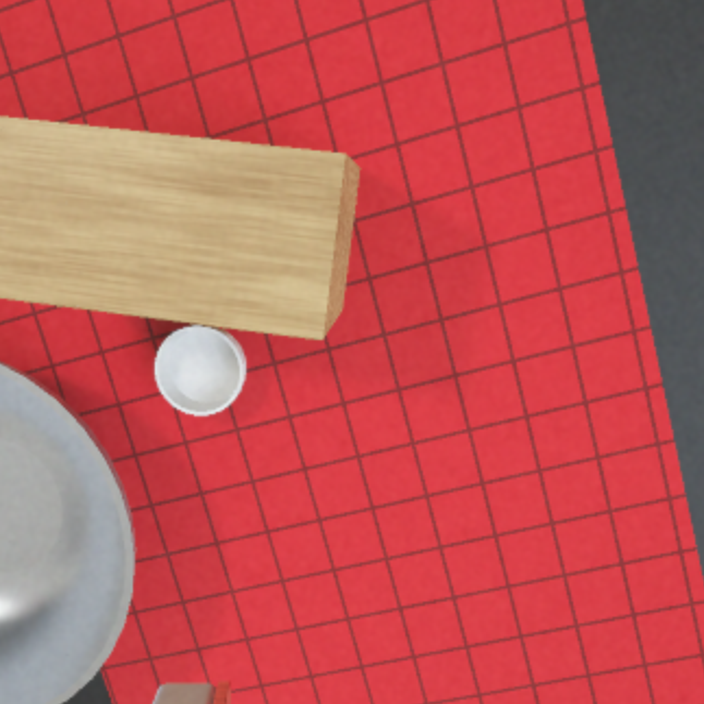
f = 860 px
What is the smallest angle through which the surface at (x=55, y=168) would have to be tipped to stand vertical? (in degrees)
90
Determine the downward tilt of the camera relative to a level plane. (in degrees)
80
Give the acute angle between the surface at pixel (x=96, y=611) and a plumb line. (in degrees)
34
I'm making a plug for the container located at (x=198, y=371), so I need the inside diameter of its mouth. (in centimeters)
3.0
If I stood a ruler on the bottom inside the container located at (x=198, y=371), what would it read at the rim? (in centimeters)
1.1
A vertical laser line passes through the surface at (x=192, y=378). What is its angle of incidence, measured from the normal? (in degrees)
0
